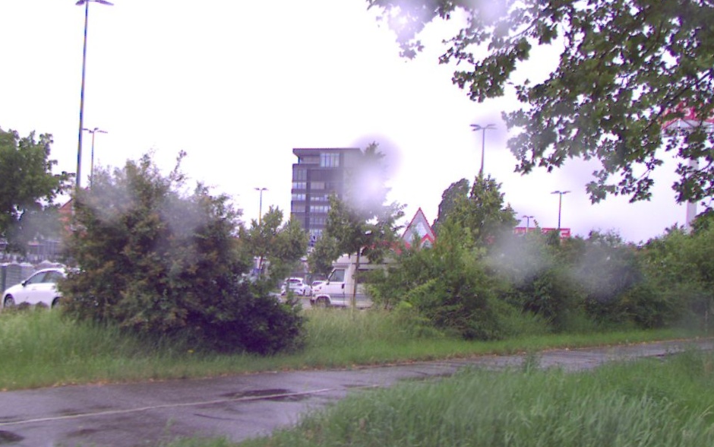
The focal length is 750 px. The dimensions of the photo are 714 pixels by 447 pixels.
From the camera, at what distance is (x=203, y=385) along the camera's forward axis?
986 centimetres

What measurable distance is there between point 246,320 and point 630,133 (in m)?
7.01

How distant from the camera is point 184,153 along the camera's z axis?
13.8 meters

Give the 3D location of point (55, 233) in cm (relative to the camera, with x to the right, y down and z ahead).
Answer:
(-554, 14, 1330)

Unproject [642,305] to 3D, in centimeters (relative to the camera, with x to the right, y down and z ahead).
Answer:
(935, 267, 2650)

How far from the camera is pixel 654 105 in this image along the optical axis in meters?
13.9

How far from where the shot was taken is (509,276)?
865 inches

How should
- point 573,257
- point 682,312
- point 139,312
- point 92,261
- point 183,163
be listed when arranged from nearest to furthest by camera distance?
point 139,312
point 92,261
point 183,163
point 573,257
point 682,312

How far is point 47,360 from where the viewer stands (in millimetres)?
10618

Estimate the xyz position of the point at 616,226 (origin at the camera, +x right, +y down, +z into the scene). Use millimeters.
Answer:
(8095, 157, 25429)

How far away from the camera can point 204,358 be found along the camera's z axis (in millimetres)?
12390

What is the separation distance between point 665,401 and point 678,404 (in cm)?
75

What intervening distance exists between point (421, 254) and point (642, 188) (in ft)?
19.8

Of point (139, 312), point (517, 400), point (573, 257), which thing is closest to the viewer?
point (517, 400)

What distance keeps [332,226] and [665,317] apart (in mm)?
11799

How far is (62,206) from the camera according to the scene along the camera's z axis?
1296 cm

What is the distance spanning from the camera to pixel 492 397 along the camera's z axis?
5960mm

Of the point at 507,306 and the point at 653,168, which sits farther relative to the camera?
the point at 507,306

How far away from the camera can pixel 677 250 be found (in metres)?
28.2

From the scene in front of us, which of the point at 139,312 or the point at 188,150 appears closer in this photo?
the point at 139,312

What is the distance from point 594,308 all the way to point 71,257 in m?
16.7

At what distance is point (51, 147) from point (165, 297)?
22698mm
